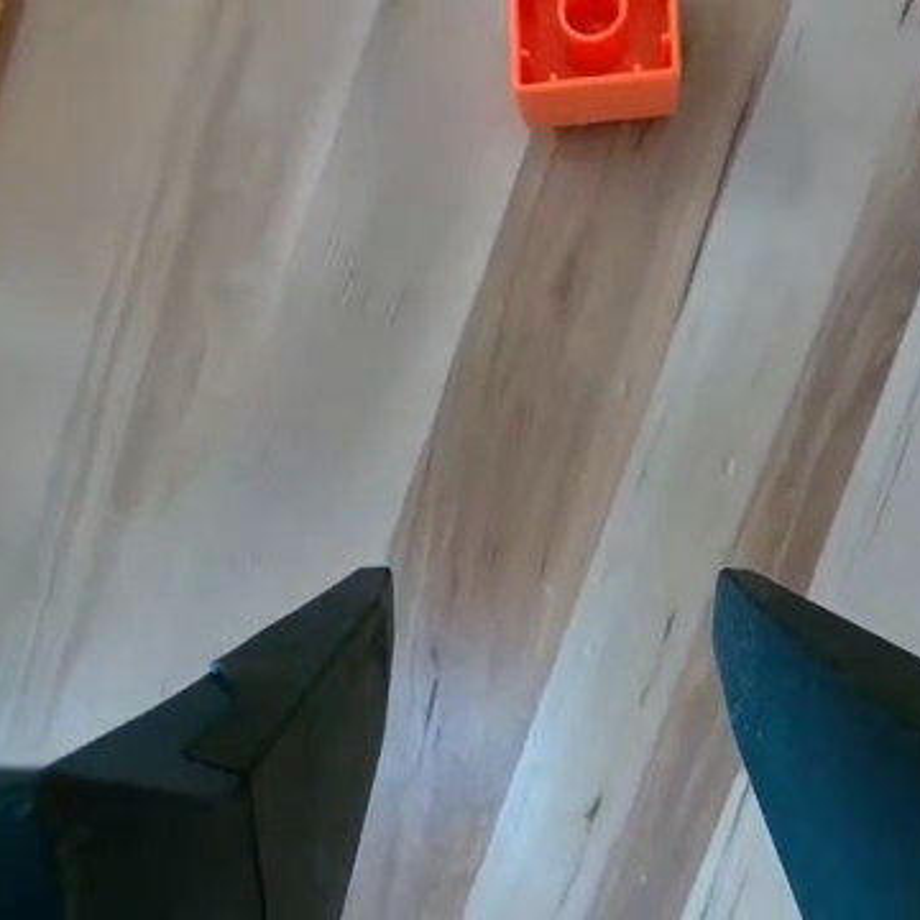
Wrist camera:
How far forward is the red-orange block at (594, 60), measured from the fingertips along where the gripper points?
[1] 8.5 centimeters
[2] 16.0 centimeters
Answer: 1
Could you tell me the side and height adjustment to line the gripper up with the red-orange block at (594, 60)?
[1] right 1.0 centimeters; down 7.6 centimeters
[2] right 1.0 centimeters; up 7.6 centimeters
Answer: 2
